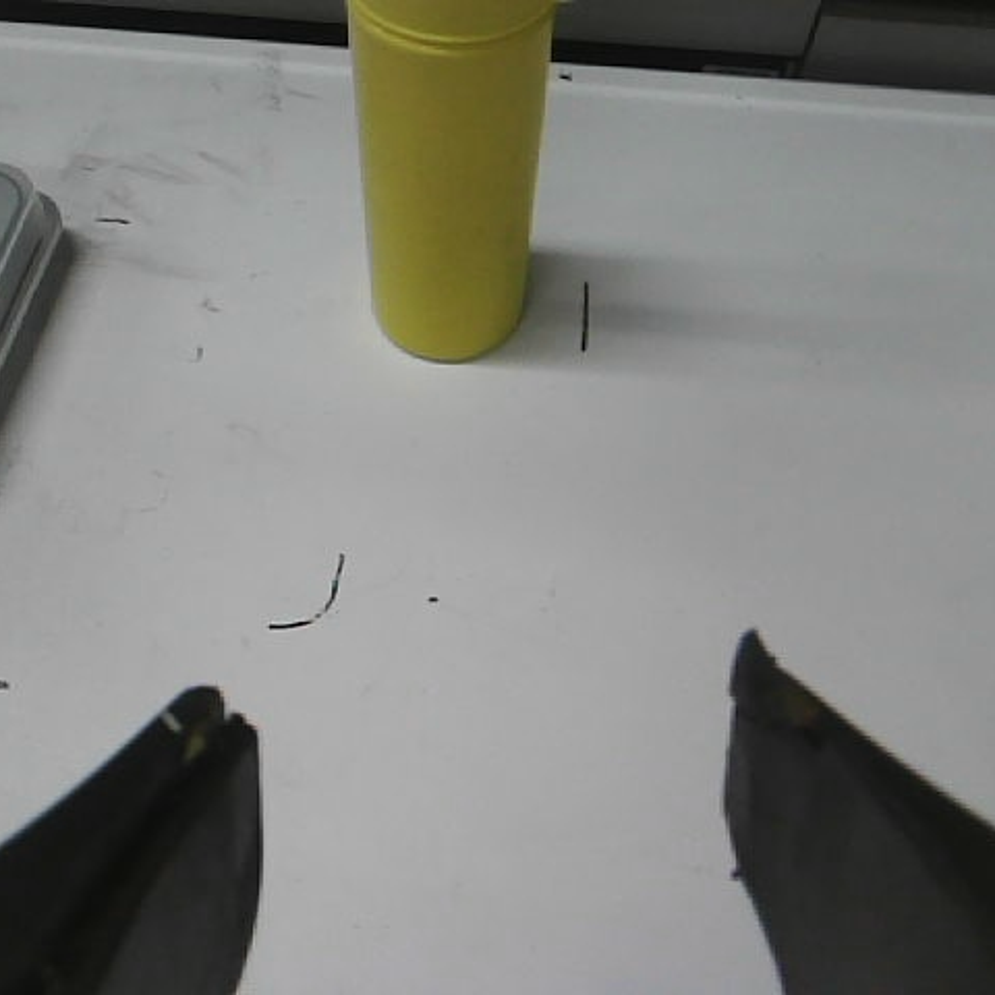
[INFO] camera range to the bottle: 320 millimetres
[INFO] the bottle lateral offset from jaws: Left by 10 millimetres
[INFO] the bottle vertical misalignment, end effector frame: Up by 46 millimetres
